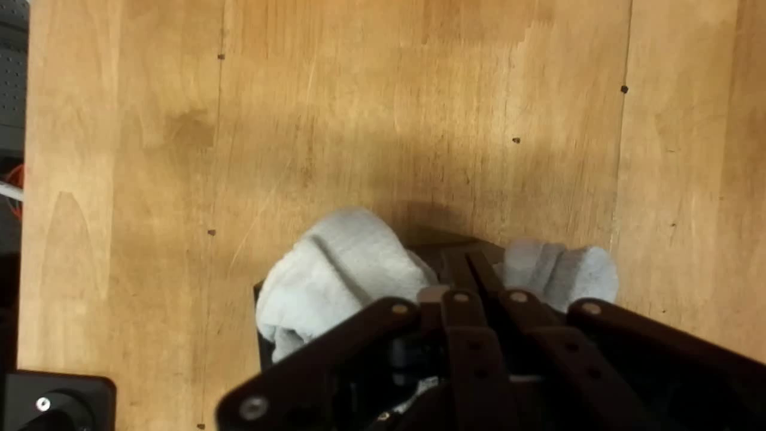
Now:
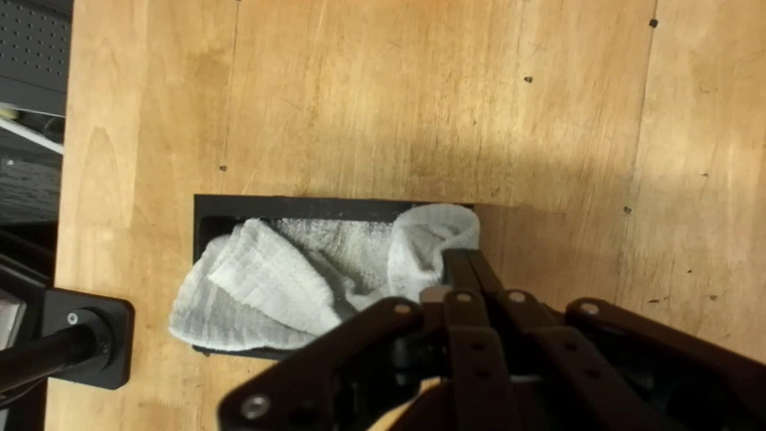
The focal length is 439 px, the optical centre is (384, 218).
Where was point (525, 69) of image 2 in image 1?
[513, 130]
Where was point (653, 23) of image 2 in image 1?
[624, 89]
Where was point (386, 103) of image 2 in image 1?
[381, 164]
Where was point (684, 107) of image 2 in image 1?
[653, 165]
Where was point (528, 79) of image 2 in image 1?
[516, 140]
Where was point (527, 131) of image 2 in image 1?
[517, 189]
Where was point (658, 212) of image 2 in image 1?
[636, 260]
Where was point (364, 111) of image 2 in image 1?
[359, 172]
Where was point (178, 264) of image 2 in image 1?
[164, 335]
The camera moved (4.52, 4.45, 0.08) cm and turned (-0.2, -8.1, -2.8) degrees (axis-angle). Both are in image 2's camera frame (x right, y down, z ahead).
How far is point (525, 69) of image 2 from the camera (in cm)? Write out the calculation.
Match in image 1: (513, 130)
Lens distortion: small
Without the rotation = (513, 130) rotated by (0.2, 8.1, 2.8) degrees = (588, 132)
Parallax in x = 588 - 525 = 63 px
Pixels from centre = 588 - 384 = 204 px
Depth = (focal length × move right - pixels from centre × move ahead) / parallax = (439 × 4.52 - 204 × 0.08) / 63 = (1984.28 - 16.32) / 63 = 1967.96 / 63 = 31.2 cm
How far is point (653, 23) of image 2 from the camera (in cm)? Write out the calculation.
Match in image 1: (624, 89)
Lens distortion: small
Without the rotation = (624, 89) rotated by (0.2, 8.1, 2.8) degrees = (719, 89)
Parallax in x = 719 - 653 = 66 px
Pixels from centre = 719 - 384 = 335 px
Depth = (focal length × move right - pixels from centre × move ahead) / parallax = (439 × 4.52 - 335 × 0.08) / 66 = (1984.28 - 26.8) / 66 = 1957.48 / 66 = 29.7 cm
